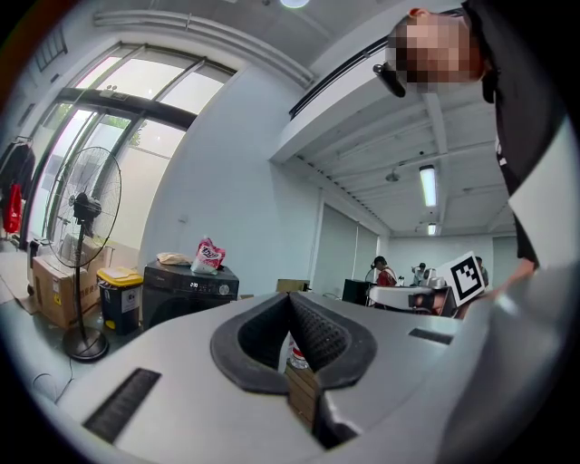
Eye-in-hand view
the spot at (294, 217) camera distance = 2.1 m
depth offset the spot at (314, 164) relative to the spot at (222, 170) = 0.7 m
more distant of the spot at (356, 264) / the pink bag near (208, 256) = the spot at (356, 264)
